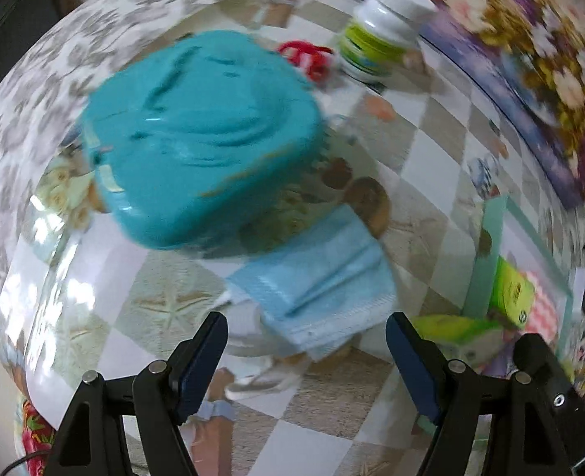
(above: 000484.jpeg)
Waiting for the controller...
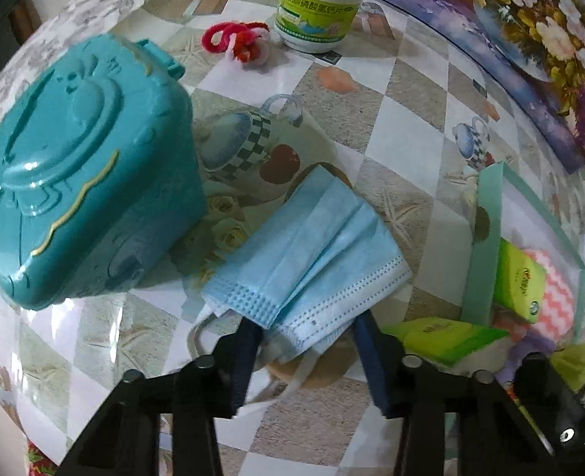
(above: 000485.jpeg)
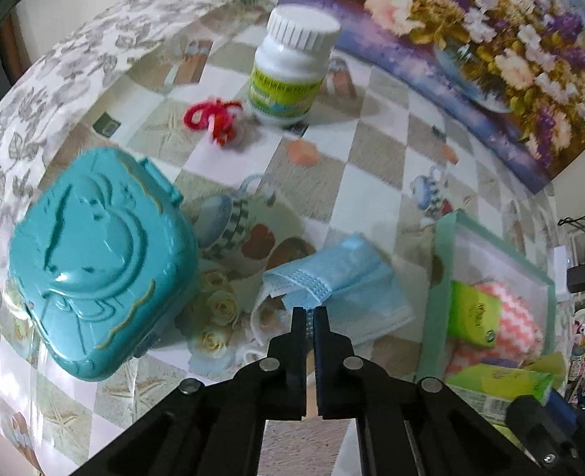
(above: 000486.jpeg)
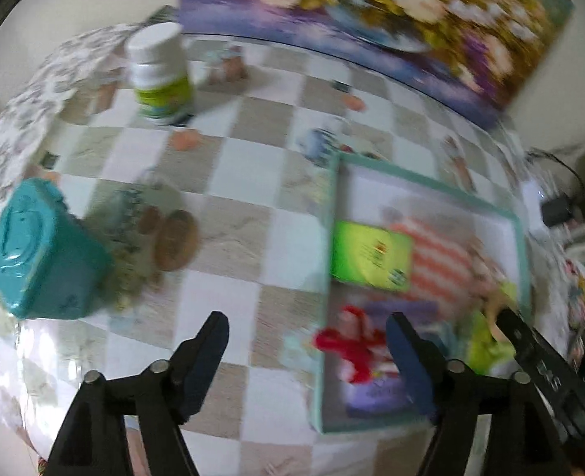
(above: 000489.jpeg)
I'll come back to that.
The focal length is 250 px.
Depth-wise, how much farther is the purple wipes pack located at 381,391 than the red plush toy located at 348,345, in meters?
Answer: 0.023 meters farther.
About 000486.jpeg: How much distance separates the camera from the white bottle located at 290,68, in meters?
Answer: Somewhere near 0.152 meters.
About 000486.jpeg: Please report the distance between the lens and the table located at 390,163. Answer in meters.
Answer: About 0.236 meters.
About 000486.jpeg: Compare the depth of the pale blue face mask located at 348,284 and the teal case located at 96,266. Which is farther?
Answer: the pale blue face mask
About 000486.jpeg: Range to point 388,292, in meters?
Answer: Somewhere near 0.153 meters.
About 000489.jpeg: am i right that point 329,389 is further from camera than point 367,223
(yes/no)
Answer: No.
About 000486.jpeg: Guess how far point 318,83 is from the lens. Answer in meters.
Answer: Maybe 0.175 meters.
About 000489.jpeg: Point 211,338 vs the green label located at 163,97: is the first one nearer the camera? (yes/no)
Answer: Yes.
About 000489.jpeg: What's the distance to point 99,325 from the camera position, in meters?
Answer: It's 0.161 meters away.
